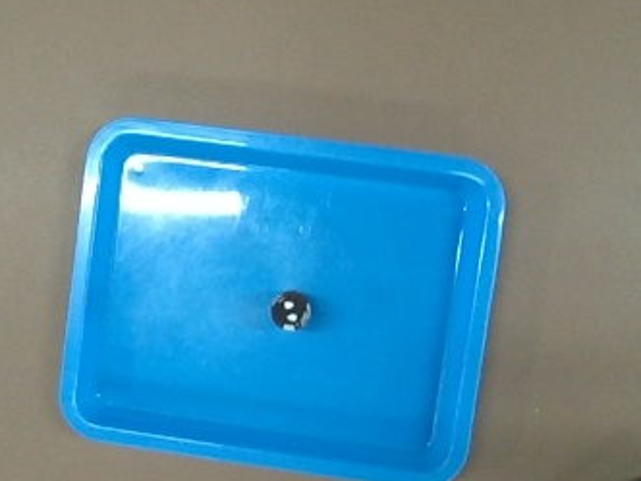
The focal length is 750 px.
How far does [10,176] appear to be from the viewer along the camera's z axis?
0.616m

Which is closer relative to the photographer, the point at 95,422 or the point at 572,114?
the point at 95,422

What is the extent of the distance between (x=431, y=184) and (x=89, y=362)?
1.035 feet

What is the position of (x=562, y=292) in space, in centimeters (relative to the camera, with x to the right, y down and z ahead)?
(19.6, 4.4, 62.5)

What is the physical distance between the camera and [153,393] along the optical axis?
24.19 inches

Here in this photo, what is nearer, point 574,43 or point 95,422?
point 95,422

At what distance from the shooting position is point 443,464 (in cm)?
59.4

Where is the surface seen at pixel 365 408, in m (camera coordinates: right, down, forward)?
(0.037, 0.140, 0.618)

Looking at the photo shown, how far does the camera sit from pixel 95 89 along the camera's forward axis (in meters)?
0.619

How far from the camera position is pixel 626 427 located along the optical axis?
24.55 inches

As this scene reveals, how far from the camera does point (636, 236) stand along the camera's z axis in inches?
24.67

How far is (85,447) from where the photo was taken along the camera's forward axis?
0.613m

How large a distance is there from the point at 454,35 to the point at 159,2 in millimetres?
242

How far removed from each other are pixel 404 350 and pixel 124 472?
25.8cm

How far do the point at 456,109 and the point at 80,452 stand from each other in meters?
0.425

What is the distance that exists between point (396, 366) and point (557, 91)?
25.6 centimetres

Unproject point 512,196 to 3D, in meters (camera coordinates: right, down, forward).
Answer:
(0.154, -0.035, 0.625)

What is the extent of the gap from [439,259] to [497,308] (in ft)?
0.203

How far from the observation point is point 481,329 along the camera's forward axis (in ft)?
1.961

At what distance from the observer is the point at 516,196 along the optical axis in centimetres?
62.5
